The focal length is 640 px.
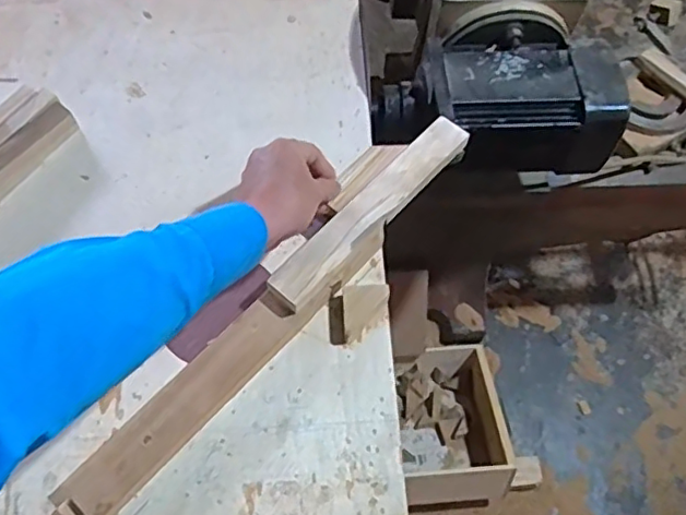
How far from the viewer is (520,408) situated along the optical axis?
1499mm

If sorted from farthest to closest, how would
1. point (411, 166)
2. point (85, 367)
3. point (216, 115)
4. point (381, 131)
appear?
point (381, 131)
point (216, 115)
point (411, 166)
point (85, 367)

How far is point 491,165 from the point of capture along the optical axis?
986 mm

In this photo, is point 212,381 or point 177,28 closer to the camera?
point 212,381

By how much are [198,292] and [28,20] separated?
1.700 feet

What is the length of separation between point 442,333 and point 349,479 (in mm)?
902

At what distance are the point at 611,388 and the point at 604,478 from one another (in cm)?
21.1

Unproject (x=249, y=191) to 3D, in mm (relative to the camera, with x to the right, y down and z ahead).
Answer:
(-83, -59, 572)

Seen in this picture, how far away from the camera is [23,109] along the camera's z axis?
682 mm

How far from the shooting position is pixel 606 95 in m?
0.82

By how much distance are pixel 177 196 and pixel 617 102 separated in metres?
0.56

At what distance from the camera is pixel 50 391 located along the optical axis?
366 mm

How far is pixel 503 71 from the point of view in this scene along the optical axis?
33.25 inches

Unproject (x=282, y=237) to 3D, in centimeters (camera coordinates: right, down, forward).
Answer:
(-5.2, -1.7, 55.0)

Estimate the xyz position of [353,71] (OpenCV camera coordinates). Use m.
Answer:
(0.013, -0.225, 0.774)

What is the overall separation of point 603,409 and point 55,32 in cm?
135.1

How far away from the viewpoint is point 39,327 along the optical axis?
36.5 cm

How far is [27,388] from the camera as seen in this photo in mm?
352

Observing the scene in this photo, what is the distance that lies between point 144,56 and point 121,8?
87 millimetres

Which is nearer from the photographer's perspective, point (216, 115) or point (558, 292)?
point (216, 115)

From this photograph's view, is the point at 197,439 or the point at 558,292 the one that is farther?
the point at 558,292

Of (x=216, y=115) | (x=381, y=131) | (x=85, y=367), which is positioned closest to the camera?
(x=85, y=367)

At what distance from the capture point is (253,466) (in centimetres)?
56.4
